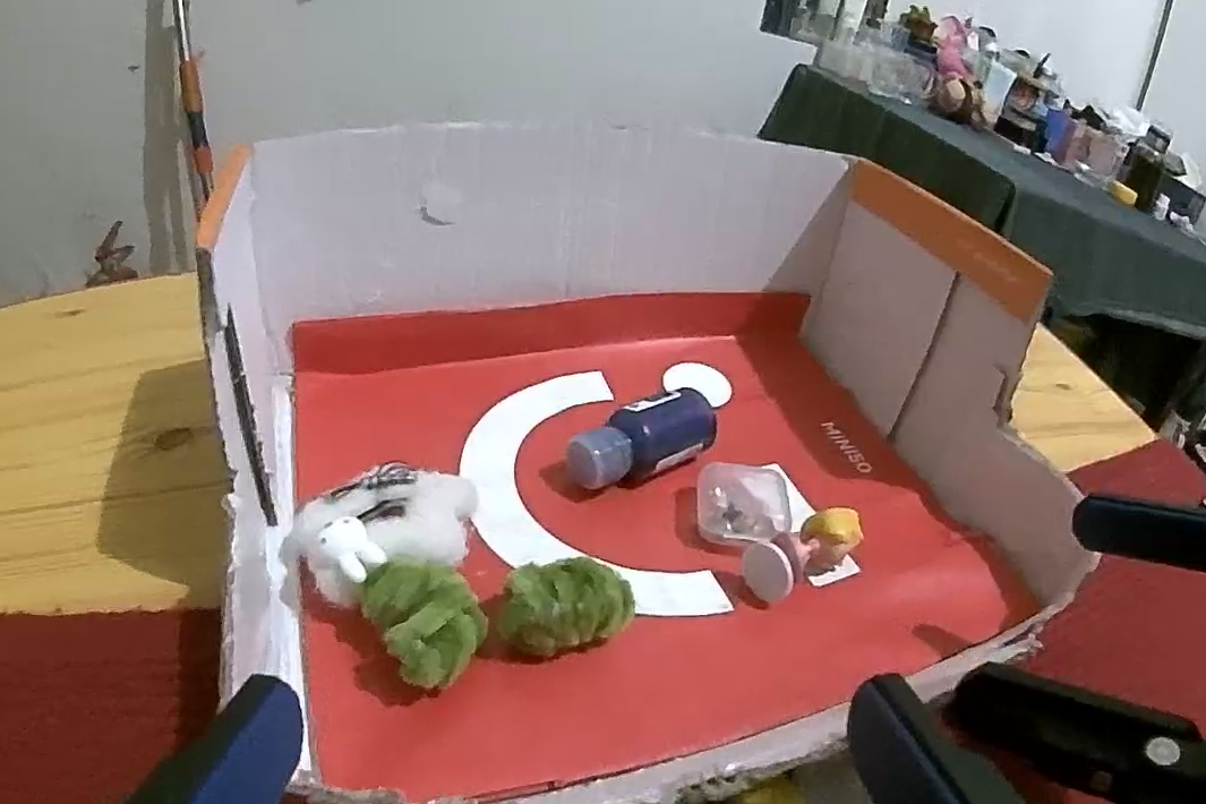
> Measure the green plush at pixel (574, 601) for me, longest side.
The span of the green plush at pixel (574, 601) along its longest direction is 3.7 cm.
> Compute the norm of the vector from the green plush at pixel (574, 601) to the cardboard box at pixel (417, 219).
In the real scene, the green plush at pixel (574, 601) and the cardboard box at pixel (417, 219) are separated by 15.9 cm, point to point.
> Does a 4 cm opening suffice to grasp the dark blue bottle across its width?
yes
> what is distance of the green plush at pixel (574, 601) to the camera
The depth of the green plush at pixel (574, 601) is 17.7 cm.
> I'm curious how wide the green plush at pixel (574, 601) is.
Edge to edge, the green plush at pixel (574, 601) spans 2.3 cm.
